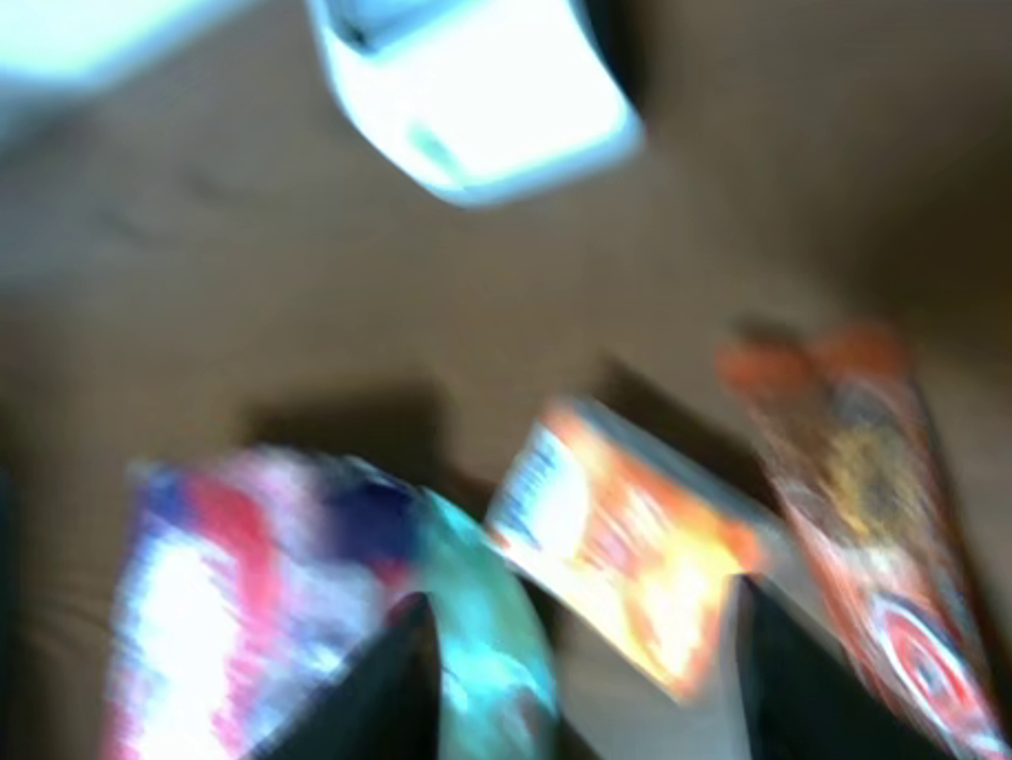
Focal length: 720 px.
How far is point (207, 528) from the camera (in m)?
0.246
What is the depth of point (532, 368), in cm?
26.3
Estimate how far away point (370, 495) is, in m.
0.240
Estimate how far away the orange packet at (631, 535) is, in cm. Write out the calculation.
Real size ≈ 5.3 cm
Edges: (581, 612), (682, 458)
Size in the image = √((682 - 581)² + (612 - 458)²) = 184 px
Depth = focal length × real size / size in the image = 720 × 5.3 / 184 = 20.7 cm
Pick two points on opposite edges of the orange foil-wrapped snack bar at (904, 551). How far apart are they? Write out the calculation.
Real size ≈ 3.8 cm
Edges: (821, 589), (953, 530)
Size in the image = √((953 - 821)² + (589 - 530)²) = 145 px
